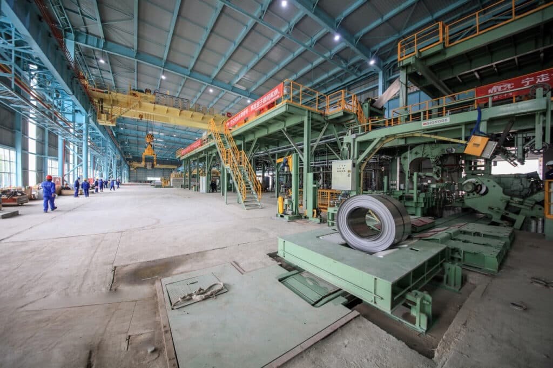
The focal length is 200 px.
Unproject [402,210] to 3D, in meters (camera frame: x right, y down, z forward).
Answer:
(2.12, 0.44, 3.38)

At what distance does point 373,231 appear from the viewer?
4461 millimetres

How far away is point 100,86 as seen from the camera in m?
19.7

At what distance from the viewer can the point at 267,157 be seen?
79.7 feet

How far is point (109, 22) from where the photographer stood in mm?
11750

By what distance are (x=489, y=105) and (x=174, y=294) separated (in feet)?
29.1

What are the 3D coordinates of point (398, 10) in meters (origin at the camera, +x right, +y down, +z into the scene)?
(6.62, -9.43, 10.88)

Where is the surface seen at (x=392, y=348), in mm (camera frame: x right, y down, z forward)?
(1062, 1500, 1827)

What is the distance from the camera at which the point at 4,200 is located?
32.6ft

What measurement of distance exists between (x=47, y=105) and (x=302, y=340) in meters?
17.5

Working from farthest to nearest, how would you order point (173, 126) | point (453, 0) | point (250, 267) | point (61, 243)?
1. point (173, 126)
2. point (453, 0)
3. point (61, 243)
4. point (250, 267)

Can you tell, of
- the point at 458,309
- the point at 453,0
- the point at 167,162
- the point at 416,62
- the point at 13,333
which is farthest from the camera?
the point at 167,162

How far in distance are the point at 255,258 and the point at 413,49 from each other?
11.4m

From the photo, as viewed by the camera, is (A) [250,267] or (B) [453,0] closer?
(A) [250,267]

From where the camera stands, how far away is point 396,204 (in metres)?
3.39

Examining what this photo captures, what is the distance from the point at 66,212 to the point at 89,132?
17783mm

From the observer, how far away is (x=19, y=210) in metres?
8.98

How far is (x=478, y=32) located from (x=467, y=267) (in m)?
8.61

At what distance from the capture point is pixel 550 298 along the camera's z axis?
2713 millimetres

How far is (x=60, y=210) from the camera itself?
9172 millimetres

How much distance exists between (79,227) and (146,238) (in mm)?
2806

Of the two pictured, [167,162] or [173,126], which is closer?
[173,126]

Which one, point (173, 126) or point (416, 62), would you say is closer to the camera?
point (416, 62)
